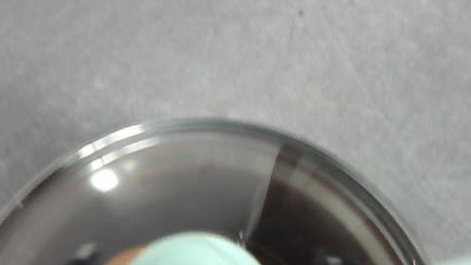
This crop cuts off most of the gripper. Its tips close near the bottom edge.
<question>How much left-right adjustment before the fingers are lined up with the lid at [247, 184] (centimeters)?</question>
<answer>right: 1.5</answer>
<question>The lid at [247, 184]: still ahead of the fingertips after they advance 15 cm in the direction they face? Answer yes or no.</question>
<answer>no</answer>
